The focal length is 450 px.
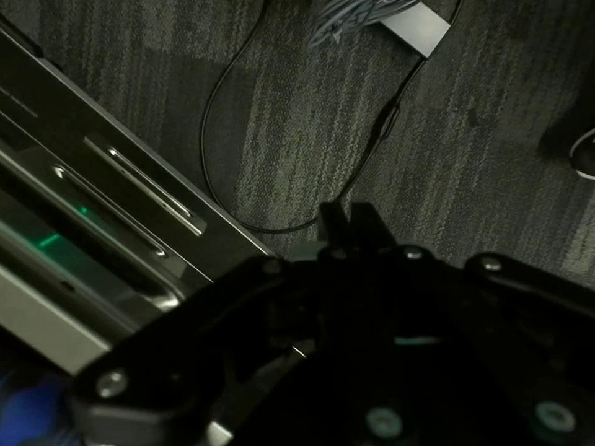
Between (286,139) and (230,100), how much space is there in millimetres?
128

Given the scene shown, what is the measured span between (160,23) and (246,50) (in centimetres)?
16.2

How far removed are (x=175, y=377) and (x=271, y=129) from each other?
80.5 centimetres

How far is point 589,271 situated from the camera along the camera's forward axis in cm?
94.1

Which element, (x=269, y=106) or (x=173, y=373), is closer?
(x=173, y=373)

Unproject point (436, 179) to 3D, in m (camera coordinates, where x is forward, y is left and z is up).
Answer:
(0.881, -0.263, 0.082)

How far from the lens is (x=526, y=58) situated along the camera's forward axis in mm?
831

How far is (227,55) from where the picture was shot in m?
0.82

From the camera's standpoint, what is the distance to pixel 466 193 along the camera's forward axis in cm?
89.1

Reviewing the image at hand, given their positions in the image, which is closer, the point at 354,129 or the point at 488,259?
the point at 488,259

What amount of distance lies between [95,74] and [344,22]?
1.533 ft

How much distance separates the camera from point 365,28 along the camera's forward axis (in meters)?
0.81

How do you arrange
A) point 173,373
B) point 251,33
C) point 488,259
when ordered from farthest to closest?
point 251,33 → point 488,259 → point 173,373

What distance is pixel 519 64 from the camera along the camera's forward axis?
0.83m

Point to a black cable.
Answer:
[202,139]

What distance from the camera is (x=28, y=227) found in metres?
0.16

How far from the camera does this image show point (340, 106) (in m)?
0.84

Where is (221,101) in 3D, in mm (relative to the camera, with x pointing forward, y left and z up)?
(851, 144, 228)
